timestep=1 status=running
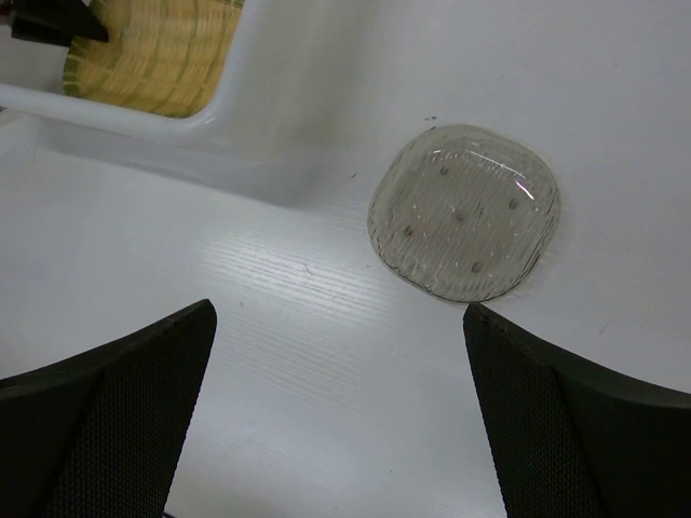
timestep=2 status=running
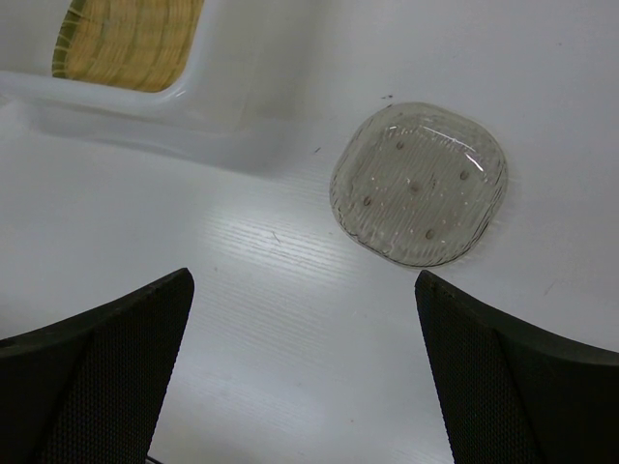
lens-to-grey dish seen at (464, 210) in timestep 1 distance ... 36.1 centimetres
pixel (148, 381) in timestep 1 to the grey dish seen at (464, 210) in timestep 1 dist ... 30.4 centimetres
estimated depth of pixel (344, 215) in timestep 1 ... 38.8 centimetres
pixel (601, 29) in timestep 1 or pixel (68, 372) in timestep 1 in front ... pixel (68, 372) in timestep 1
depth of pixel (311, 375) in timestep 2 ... 34.6 centimetres
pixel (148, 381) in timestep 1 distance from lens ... 10.1 centimetres
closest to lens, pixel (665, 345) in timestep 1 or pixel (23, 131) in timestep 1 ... pixel (665, 345) in timestep 1
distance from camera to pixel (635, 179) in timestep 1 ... 33.4 centimetres
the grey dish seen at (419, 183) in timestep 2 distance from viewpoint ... 35.0 centimetres
